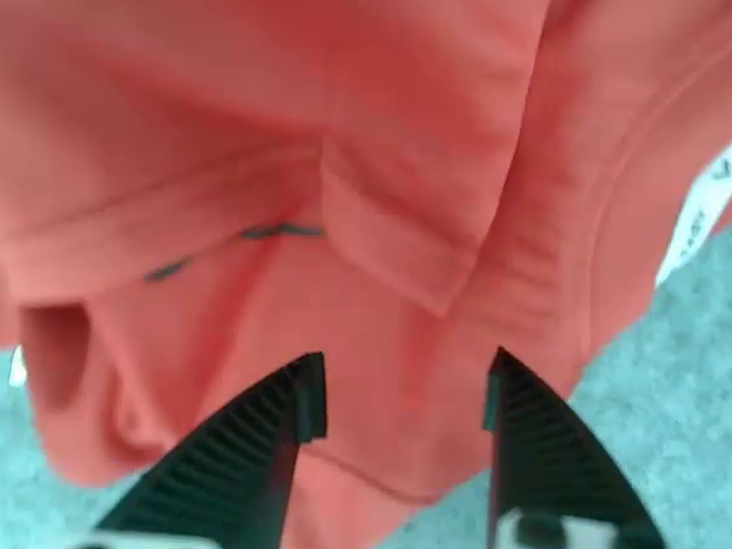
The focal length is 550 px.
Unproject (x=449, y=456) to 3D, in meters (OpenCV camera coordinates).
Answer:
(0.029, 0.062, 0.189)

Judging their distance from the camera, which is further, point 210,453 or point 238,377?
point 238,377

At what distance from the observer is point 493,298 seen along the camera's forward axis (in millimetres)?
162

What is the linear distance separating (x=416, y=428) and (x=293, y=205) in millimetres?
85

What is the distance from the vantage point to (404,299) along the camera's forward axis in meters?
0.17

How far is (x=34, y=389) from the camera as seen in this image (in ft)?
0.55

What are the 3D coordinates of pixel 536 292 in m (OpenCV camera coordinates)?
(0.048, 0.005, 0.155)

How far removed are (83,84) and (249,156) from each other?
0.04 m

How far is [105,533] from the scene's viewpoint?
2.93 inches

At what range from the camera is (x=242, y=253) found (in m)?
0.16

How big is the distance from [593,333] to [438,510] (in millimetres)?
95

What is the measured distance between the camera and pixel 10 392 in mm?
186

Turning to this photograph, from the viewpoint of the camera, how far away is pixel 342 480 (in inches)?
7.54

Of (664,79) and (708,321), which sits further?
(708,321)

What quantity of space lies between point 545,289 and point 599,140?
4.1 cm

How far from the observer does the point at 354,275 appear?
0.17 metres

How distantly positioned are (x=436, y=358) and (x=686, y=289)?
0.08m

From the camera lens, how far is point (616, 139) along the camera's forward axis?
0.14 m

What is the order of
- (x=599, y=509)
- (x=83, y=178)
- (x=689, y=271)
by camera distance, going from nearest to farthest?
(x=599, y=509), (x=83, y=178), (x=689, y=271)

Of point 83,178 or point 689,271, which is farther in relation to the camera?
point 689,271

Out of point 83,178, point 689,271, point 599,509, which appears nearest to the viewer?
point 599,509

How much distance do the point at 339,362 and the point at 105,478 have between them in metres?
0.09

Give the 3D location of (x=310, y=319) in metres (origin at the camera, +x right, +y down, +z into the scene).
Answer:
(-0.018, 0.014, 0.174)
